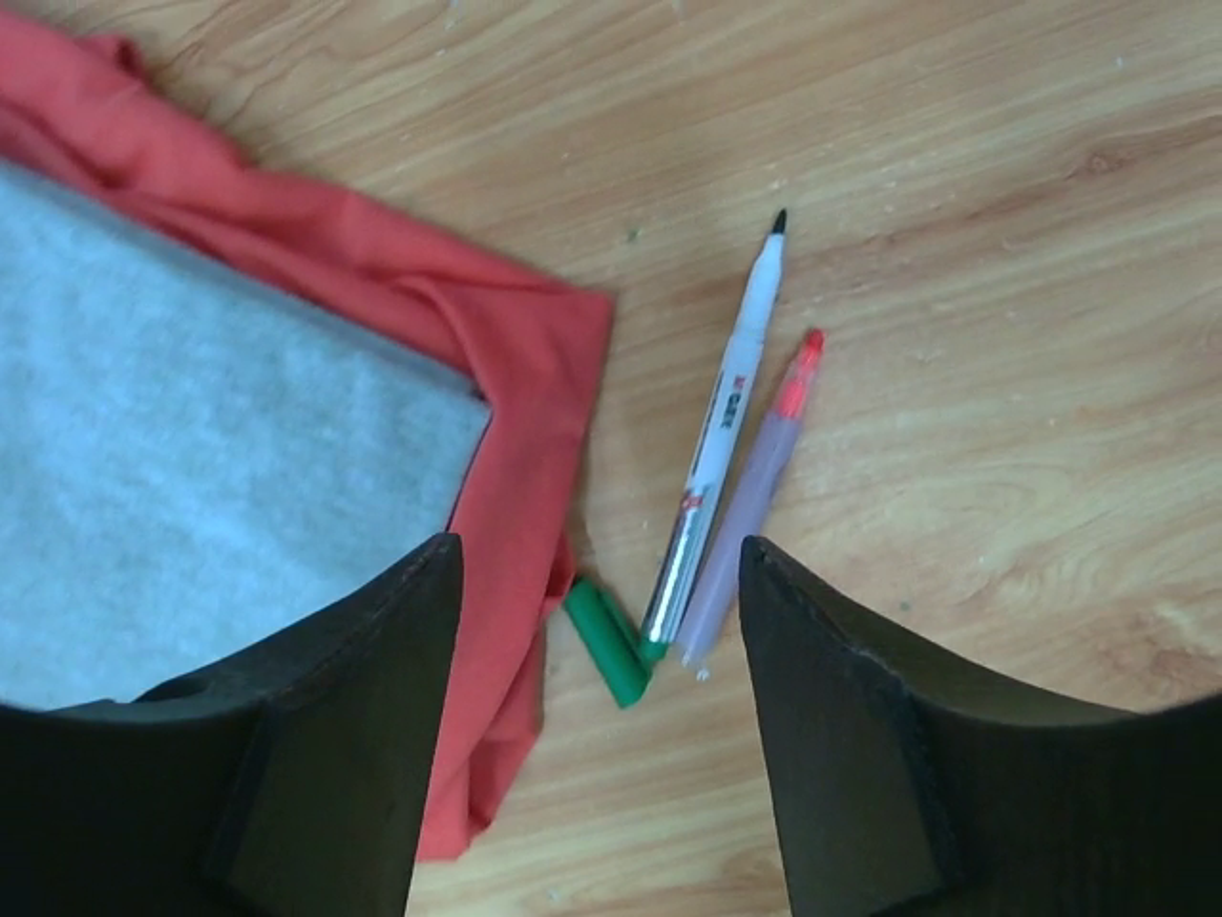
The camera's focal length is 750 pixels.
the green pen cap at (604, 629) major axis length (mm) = 41
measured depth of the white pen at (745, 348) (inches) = 8.1
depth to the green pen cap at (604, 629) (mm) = 227
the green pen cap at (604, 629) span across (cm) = 1.5
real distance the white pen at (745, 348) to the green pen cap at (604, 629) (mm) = 94
